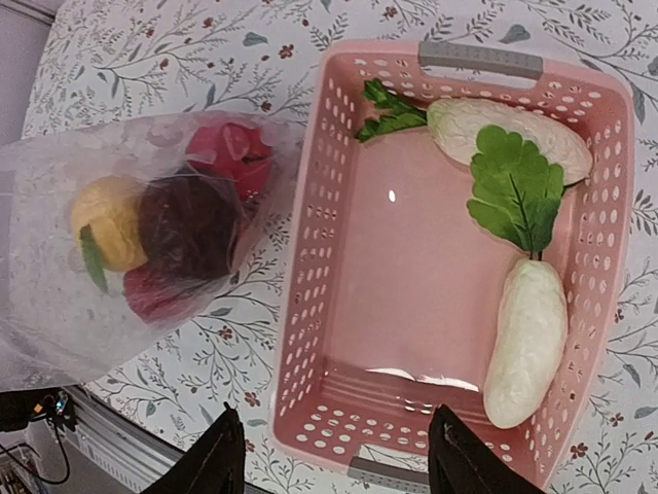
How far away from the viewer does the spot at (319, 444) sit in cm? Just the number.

23.2

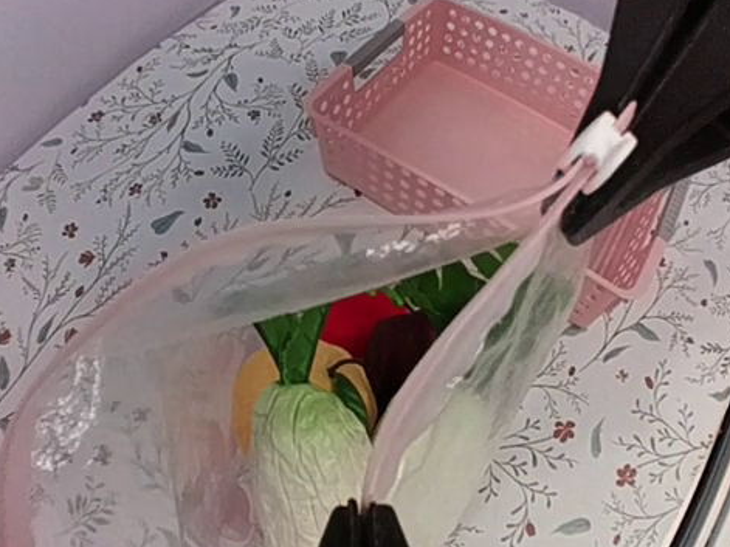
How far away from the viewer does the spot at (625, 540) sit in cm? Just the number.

32.6

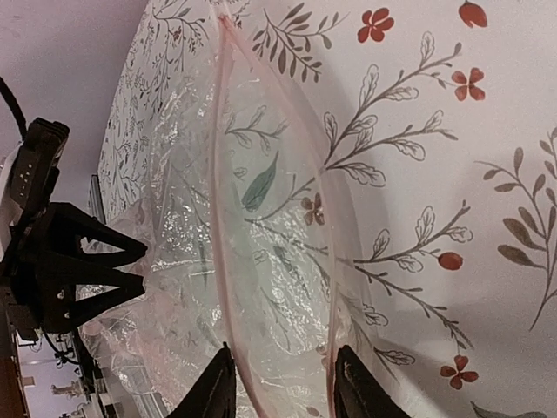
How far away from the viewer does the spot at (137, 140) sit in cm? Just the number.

29.4

